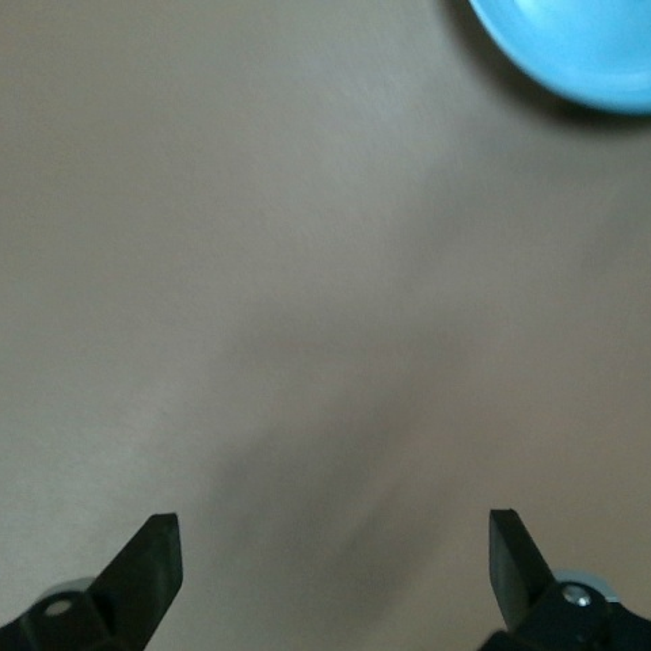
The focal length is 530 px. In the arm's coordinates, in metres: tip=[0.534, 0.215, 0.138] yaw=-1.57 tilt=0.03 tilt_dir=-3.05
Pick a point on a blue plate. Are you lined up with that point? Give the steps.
Blue plate: pixel (613, 54)
Going straight down, the gripper lands at: (348, 394)
Offset right in the picture ≈ 0.143 m
Offset up in the picture ≈ 0.183 m
Picture right, in the arm's axes = (cos(yaw), sin(yaw)) = (cos(-1.57), sin(-1.57)) = (0.001, -1.000)
Picture up, in the arm's axes = (-sin(yaw), cos(yaw)) = (1.000, 0.001)
Move = offset right × picture right + offset up × picture up = 0.143 × (0.001, -1.000) + 0.183 × (1.000, 0.001) = (0.183, -0.143) m
Target = tip + move = (0.534, 0.215) + (0.183, -0.143) = (0.717, 0.072) m
Distance to move = √(0.183² + (-0.143)²) = 0.232 m
Lined up (within 0.02 m)? 0.232 ≥ 0.02, so no
